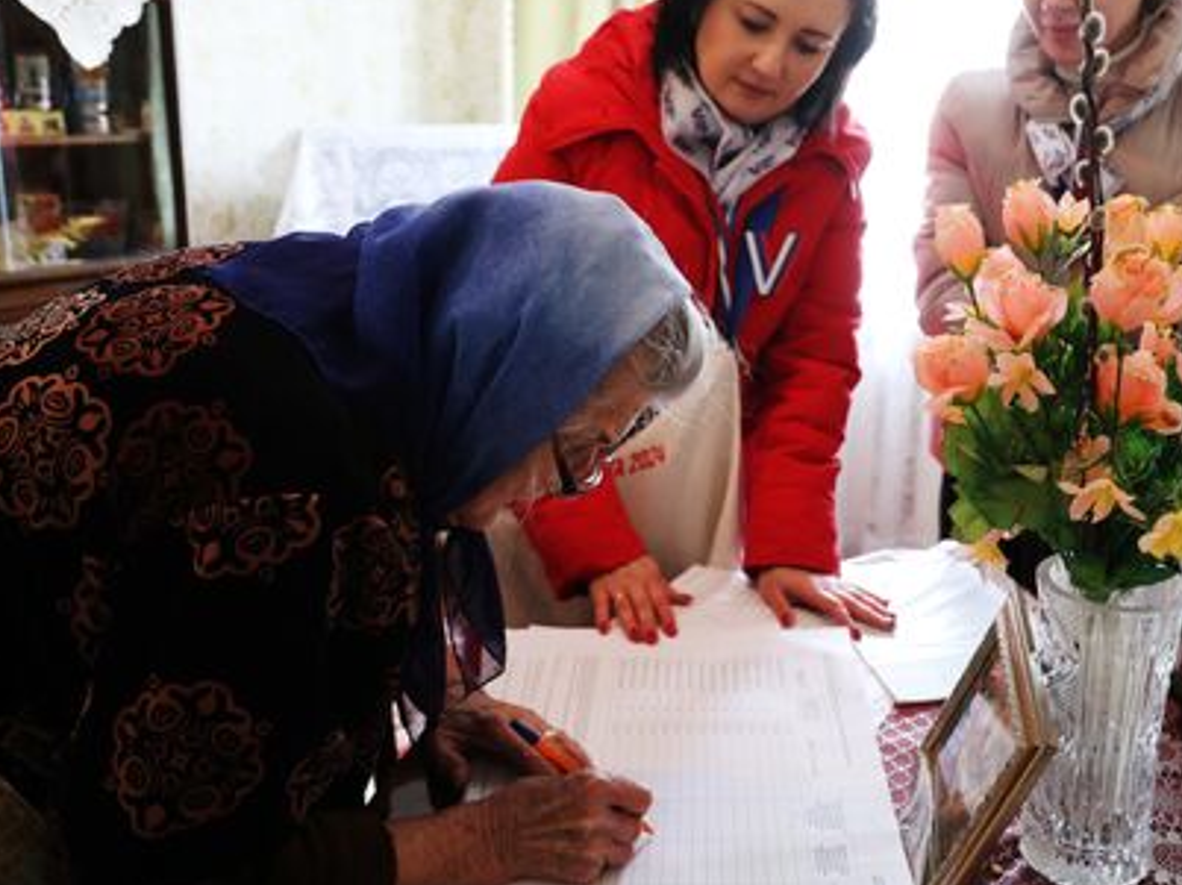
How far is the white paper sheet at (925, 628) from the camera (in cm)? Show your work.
Edge pixels: (928, 546), (928, 704)
Real size ≈ 16.4 cm
Apparent size = 704 - 546 = 158 px
Focal length ≈ 1150 px
Distance = focal length · real size / apparent size = 1150 · 16.4 / 158 = 119.4 cm
